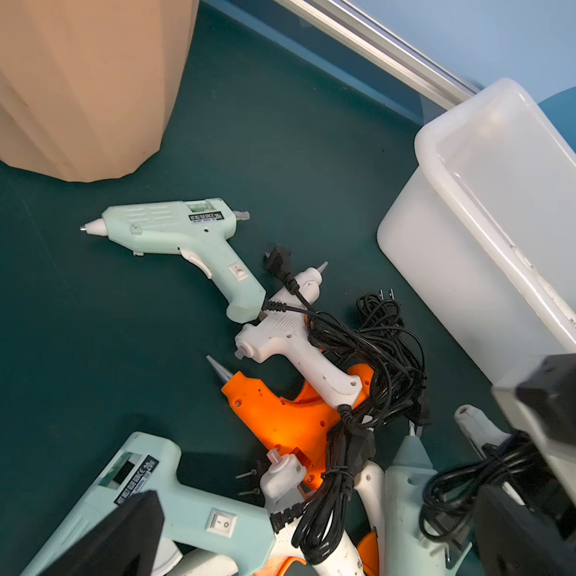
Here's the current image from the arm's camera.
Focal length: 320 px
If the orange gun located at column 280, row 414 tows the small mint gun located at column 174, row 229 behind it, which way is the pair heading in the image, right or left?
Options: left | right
right
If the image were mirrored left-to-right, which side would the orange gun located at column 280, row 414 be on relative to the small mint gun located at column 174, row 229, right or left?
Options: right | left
left
